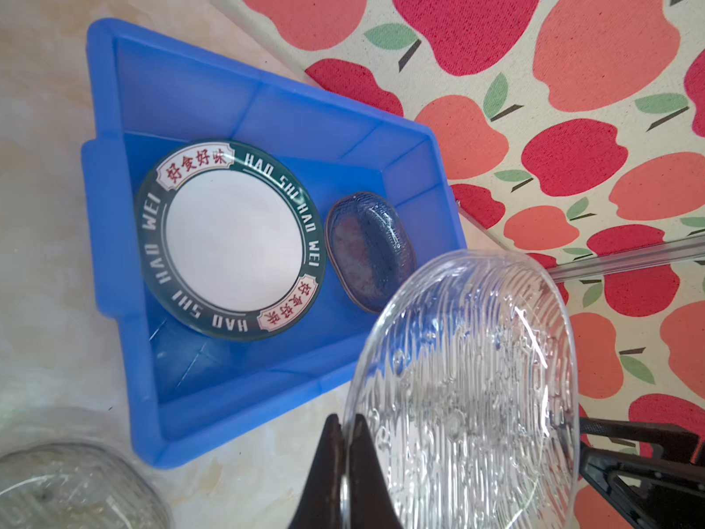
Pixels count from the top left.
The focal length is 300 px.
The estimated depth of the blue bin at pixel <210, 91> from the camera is 23 centimetres.
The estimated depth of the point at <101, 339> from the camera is 21 centimetres.
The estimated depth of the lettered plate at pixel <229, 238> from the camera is 28 centimetres.
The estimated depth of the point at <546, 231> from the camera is 71 centimetres.
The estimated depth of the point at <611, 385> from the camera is 68 centimetres.
